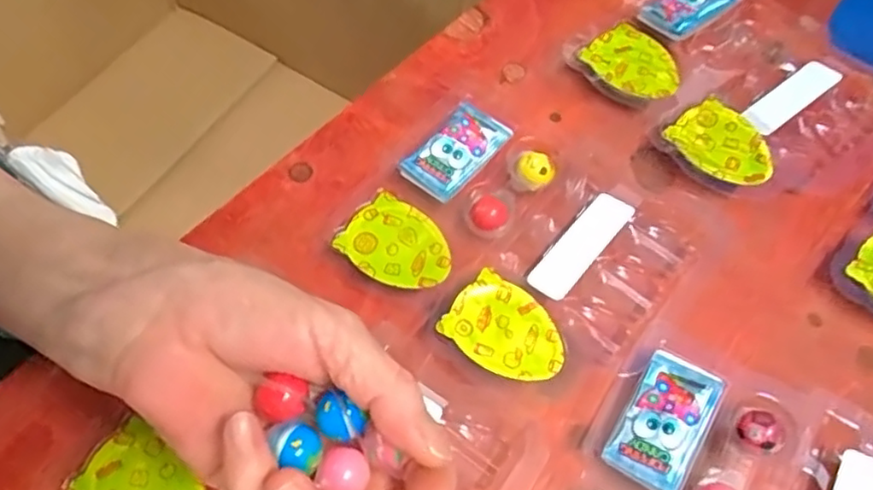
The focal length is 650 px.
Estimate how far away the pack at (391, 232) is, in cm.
29.9
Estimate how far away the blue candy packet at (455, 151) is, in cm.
32.9
